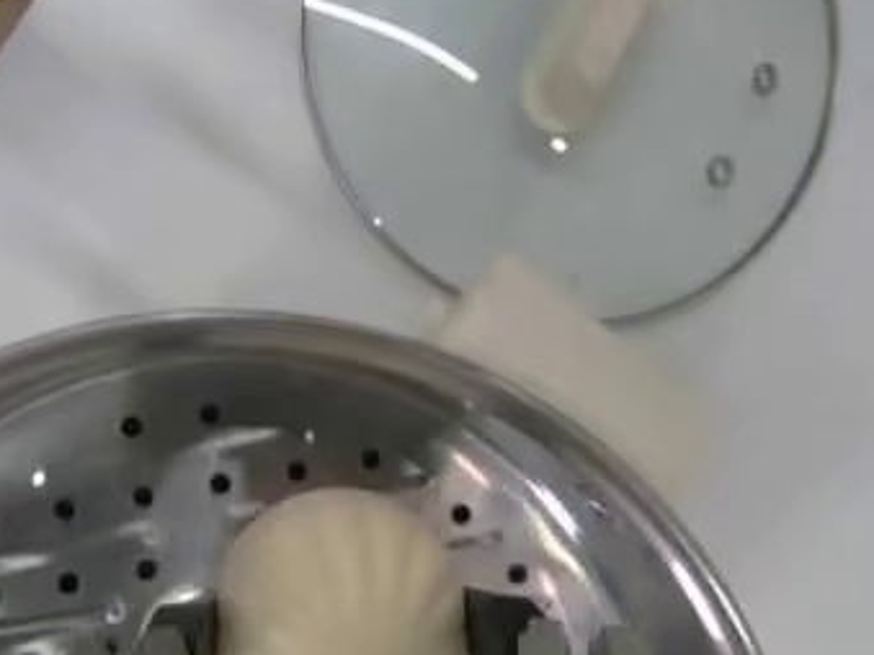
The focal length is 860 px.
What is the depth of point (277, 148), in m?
0.41
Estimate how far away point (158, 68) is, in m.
0.41
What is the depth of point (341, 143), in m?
0.41
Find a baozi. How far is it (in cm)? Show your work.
Location: (339, 594)
Opposite edges: (221, 591), (463, 586)
Span in pixels = sqrt((463 - 221)**2 + (591 - 586)**2) = 242 px
True span ~ 6.6 cm
Depth = focal length * true span / span in pixels = 860 * 6.6 / 242 = 23.5 cm
